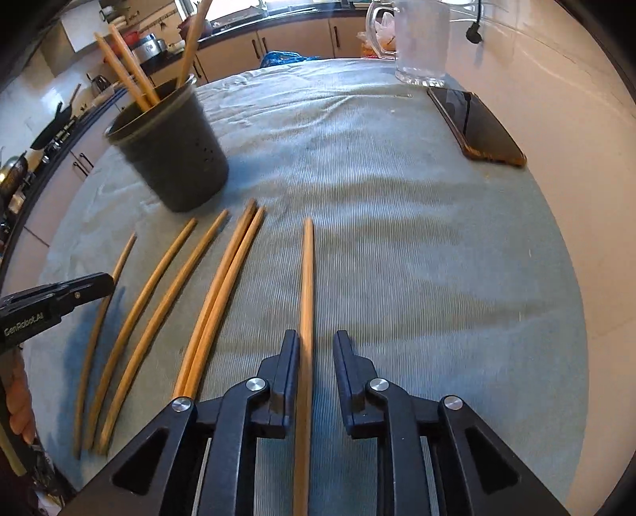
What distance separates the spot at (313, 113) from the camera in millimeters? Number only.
227

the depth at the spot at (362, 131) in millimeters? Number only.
202

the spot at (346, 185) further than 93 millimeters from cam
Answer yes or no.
yes

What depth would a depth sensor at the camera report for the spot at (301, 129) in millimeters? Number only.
215

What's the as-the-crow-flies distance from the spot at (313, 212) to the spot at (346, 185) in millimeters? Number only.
35

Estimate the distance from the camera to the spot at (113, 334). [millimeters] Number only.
148

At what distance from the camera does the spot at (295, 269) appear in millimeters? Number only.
149

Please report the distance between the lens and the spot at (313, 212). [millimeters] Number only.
166

